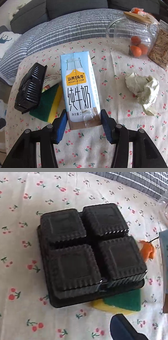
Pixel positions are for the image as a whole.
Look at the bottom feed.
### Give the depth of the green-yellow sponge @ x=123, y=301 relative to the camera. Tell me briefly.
The distance from the camera to the green-yellow sponge @ x=123, y=301 is 19.5 cm.

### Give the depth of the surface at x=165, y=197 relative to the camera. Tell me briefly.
The distance from the camera to the surface at x=165, y=197 is 38.0 cm.

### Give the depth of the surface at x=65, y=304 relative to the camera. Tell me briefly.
The distance from the camera to the surface at x=65, y=304 is 17.0 cm.

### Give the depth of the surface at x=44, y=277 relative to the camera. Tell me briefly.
The distance from the camera to the surface at x=44, y=277 is 19.4 cm.

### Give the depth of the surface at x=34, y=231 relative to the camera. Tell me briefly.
The distance from the camera to the surface at x=34, y=231 is 21.8 cm.

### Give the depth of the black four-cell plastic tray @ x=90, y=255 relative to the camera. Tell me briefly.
The distance from the camera to the black four-cell plastic tray @ x=90, y=255 is 17.4 cm.

